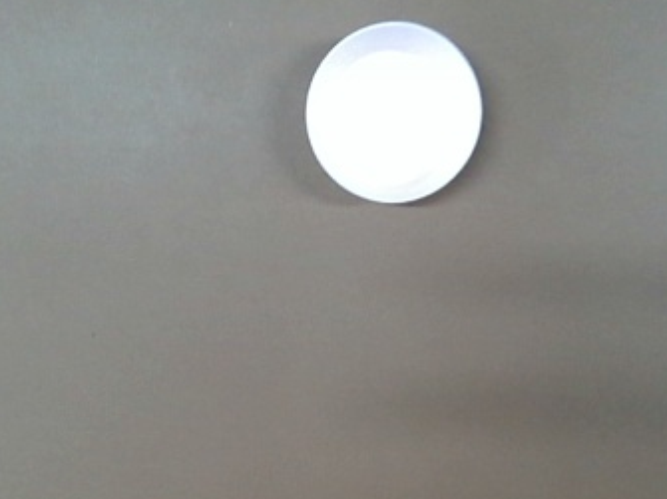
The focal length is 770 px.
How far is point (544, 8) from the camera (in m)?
0.551
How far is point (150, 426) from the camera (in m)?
0.625
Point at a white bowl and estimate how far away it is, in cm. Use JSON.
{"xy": [395, 96], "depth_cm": 56.1}
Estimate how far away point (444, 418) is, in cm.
62.1
